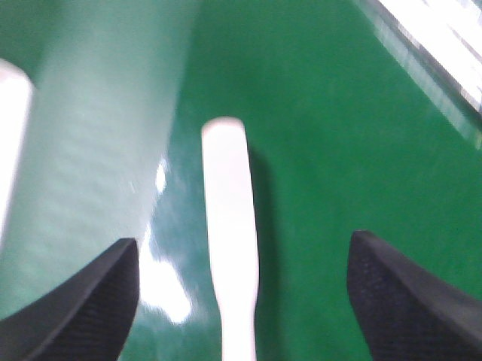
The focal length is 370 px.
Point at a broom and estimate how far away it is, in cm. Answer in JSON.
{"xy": [230, 225], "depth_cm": 28.9}
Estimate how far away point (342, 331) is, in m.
0.308
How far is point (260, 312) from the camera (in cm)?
31.7
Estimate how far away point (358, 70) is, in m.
0.390
